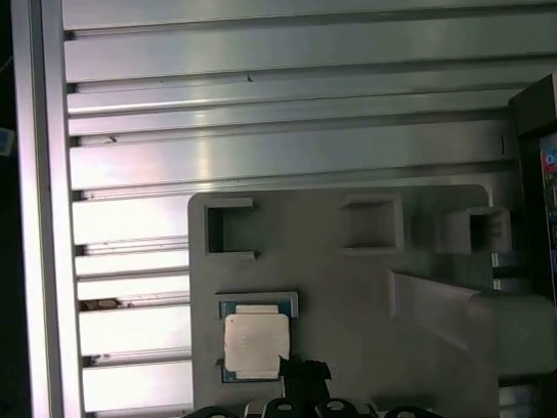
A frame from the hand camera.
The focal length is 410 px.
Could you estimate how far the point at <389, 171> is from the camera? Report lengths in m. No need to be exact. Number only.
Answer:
0.30
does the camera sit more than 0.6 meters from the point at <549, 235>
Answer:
no
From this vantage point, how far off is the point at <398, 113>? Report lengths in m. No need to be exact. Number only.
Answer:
0.30
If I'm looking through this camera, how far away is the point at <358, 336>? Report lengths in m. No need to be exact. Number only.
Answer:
0.28
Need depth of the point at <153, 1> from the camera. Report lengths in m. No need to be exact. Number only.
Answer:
0.30
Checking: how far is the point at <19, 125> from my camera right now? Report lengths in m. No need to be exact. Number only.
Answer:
0.29
